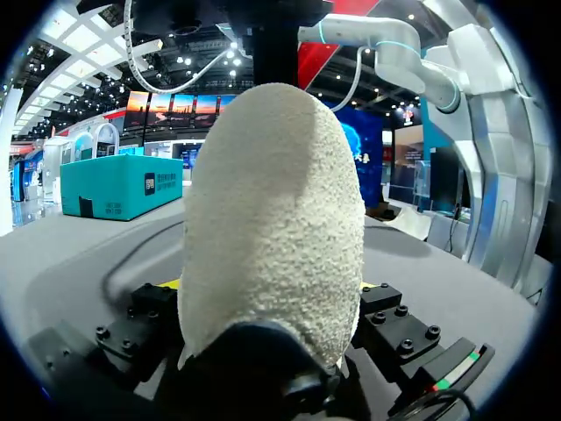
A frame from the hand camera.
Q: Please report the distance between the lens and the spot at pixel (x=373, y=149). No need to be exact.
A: 251 cm
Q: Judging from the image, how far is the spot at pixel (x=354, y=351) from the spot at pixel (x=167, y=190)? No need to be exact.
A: 59 cm
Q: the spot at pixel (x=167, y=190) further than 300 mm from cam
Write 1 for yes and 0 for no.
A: 1
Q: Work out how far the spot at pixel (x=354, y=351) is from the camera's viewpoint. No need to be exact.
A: 8 cm
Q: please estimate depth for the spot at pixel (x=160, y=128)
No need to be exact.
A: 471 cm
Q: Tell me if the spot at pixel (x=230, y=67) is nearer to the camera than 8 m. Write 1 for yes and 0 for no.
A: 1
